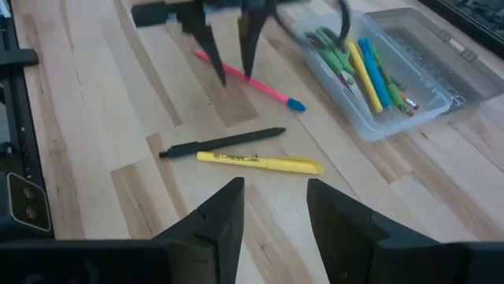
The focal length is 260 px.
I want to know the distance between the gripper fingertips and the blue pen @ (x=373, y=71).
32.2 cm
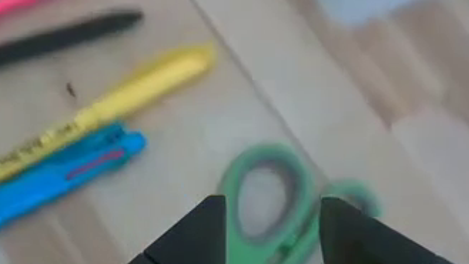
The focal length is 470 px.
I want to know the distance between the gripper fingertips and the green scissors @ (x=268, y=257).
9.0 cm
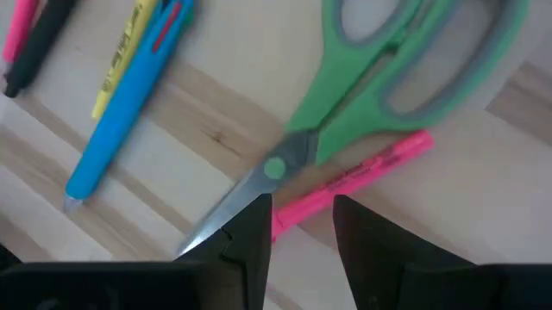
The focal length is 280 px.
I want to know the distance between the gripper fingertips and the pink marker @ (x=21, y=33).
18.9 cm
